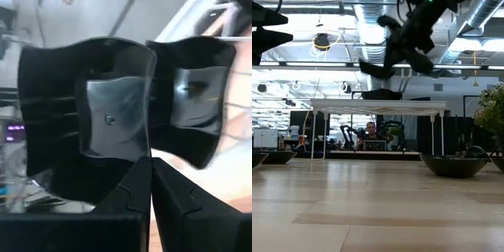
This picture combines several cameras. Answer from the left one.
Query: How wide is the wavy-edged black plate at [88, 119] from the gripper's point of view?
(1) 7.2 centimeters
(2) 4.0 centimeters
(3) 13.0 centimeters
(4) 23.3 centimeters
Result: 1
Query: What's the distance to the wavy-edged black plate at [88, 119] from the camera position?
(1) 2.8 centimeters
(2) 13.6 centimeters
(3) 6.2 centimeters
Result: 2
